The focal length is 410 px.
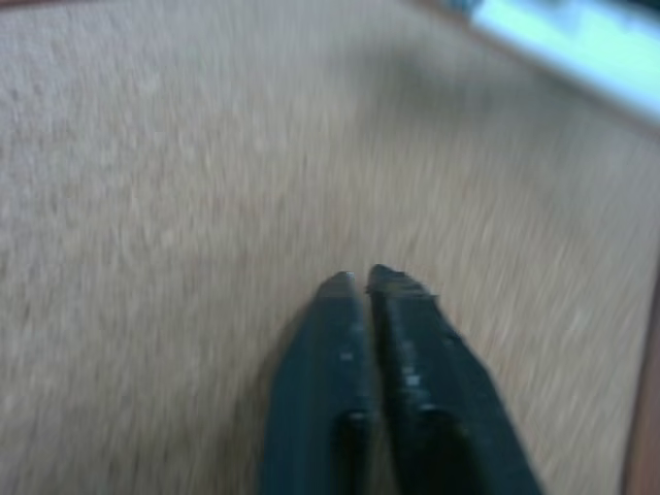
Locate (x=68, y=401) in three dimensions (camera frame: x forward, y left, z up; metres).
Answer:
(0.081, 0.053, -0.030)

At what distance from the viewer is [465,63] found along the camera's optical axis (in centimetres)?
21.3

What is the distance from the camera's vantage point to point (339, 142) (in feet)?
0.447

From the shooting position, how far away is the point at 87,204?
0.109 m

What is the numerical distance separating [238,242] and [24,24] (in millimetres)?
113

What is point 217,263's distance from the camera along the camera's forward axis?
10.9 centimetres

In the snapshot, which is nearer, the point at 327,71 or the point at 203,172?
the point at 203,172

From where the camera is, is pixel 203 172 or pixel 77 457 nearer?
pixel 77 457

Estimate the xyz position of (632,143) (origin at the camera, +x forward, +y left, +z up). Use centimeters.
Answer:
(19.7, -15.0, 5.4)

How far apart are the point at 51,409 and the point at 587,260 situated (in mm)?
164

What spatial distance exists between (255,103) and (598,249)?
142mm

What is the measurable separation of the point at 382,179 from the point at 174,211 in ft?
0.212

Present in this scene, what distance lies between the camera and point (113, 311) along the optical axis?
0.094 meters

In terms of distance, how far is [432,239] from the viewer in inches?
5.50

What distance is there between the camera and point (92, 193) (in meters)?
0.105

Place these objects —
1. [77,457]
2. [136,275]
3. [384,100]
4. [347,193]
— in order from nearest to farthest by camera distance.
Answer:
[77,457]
[136,275]
[347,193]
[384,100]

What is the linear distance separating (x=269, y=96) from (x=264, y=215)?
6.9 centimetres

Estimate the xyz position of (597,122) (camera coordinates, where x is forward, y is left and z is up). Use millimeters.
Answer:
(199, -133, 65)

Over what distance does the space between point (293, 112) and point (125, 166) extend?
0.078 m

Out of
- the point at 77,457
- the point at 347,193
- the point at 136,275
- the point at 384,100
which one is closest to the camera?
the point at 77,457

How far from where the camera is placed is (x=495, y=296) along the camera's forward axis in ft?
0.411

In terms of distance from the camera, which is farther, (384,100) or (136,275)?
(384,100)

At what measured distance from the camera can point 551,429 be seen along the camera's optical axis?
10.9 cm
